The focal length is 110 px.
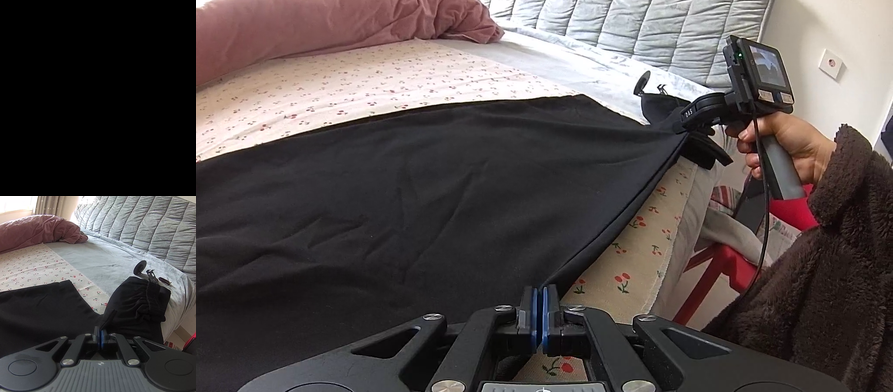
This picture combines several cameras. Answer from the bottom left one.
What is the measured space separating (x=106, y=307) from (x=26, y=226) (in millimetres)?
712

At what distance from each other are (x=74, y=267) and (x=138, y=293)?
0.245 metres

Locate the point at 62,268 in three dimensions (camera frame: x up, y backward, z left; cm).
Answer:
(9.2, -38.1, 12.6)

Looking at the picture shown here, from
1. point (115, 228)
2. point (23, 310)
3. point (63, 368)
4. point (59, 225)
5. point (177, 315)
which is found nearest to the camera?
point (63, 368)

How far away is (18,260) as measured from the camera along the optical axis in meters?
0.394

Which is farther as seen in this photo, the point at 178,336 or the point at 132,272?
the point at 178,336

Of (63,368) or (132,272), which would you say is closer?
(63,368)

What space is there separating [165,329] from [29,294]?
0.333m

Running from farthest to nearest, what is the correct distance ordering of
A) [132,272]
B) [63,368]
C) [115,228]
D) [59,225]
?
[115,228] > [59,225] > [132,272] > [63,368]

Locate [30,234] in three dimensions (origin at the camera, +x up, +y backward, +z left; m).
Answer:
(0.385, -0.550, 0.425)

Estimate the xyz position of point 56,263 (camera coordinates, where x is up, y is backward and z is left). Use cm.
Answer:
(11.5, -40.3, 15.8)

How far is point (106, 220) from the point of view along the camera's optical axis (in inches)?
35.23

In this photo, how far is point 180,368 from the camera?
0.038 metres

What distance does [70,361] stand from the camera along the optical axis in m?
0.053

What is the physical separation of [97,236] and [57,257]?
0.649 metres

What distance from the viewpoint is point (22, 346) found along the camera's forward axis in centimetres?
13.5

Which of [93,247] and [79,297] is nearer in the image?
[79,297]

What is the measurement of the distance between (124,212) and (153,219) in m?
0.276

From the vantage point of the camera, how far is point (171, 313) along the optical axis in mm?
284

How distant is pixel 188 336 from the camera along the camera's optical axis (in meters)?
0.652

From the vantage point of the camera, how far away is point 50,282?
0.295 meters

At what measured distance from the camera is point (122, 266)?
499 mm

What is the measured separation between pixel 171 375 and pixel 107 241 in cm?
96.6
